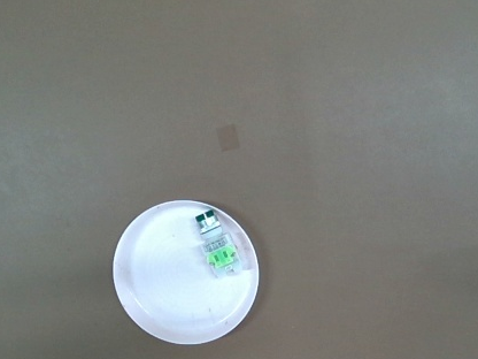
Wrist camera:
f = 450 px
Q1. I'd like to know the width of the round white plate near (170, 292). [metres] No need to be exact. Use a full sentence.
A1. Side to side, the width of the round white plate near (170, 292) is about 0.19 metres.

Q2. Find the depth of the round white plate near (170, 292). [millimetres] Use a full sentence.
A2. The estimated depth of the round white plate near (170, 292) from the camera is 580 millimetres.

